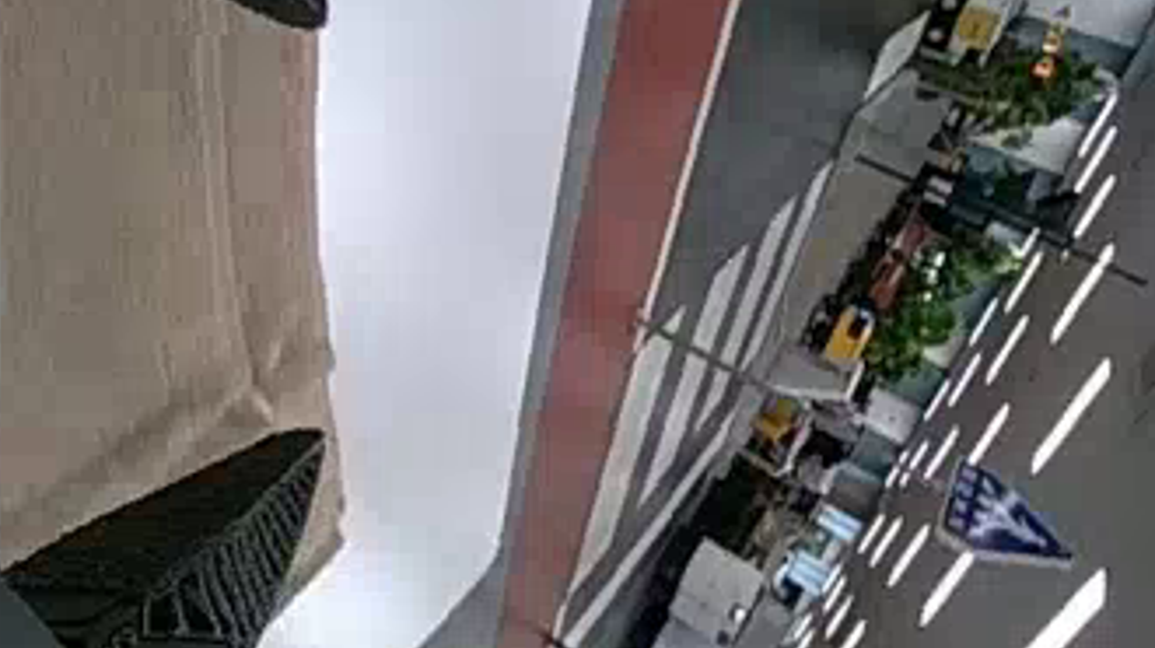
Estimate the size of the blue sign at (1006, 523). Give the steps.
Real size ≈ 48.1 cm
Edge pixels: (948, 501), (1069, 547)
Apparent size = √((1069 − 948)² + (547 − 501)²) = 129 px
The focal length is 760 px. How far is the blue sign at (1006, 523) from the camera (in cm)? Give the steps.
Depth = focal length × real size ÷ apparent size = 760 × 48.1 ÷ 129 = 283.4 cm
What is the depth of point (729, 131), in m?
3.745
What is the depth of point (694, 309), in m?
4.721
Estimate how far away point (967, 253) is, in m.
13.123
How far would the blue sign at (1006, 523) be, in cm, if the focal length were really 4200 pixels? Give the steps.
Depth = focal length × real size ÷ apparent size = 4200 × 48.1 ÷ 129 = 1566.0 cm
